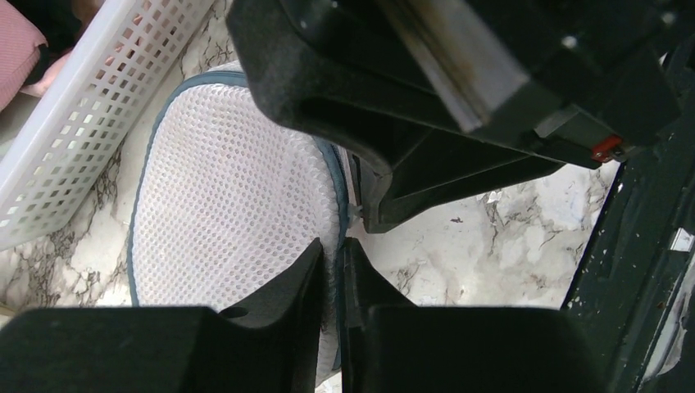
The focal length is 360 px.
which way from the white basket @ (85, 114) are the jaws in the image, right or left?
right
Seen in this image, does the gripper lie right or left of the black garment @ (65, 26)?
right
